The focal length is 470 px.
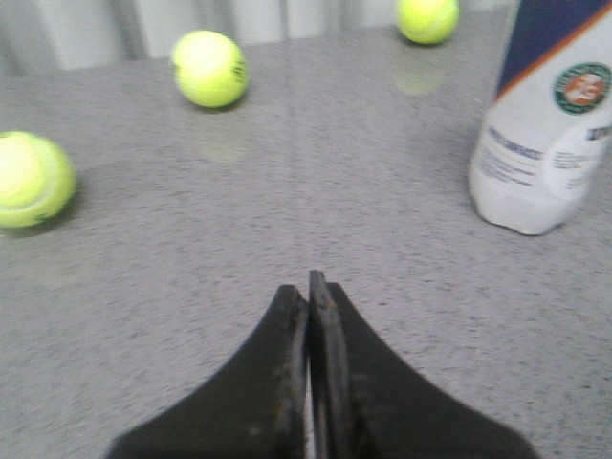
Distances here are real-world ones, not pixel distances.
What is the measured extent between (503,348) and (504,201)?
0.097m

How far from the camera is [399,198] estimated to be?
0.358 meters

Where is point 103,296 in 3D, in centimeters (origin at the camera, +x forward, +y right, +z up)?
(29.6, -12.8, -5.6)

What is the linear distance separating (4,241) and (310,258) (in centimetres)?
21.7

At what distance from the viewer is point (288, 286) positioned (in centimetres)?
11.9

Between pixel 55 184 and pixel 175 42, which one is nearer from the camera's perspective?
pixel 55 184

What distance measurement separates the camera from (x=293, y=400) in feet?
0.236

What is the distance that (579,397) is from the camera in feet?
0.795

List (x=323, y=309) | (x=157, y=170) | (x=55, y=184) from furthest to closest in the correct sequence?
(x=157, y=170) > (x=55, y=184) > (x=323, y=309)

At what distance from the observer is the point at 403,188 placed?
1.198ft

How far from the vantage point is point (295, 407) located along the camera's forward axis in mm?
72

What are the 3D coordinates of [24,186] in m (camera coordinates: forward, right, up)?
(0.309, -0.184, 0.014)

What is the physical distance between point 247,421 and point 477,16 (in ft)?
2.154

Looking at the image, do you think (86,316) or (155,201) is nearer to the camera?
(86,316)

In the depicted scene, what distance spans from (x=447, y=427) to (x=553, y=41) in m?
0.234

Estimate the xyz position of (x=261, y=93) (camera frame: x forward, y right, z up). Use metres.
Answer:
(0.481, -0.046, 0.118)

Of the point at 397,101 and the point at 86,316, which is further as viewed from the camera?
the point at 397,101

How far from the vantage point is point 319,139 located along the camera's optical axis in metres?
0.419

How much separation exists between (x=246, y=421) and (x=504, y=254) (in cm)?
28.6

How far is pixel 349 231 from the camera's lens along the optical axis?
33.3 centimetres

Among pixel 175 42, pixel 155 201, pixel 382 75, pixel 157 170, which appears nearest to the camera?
pixel 155 201

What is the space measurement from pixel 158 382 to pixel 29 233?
0.165 m

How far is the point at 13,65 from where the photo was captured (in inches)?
20.62
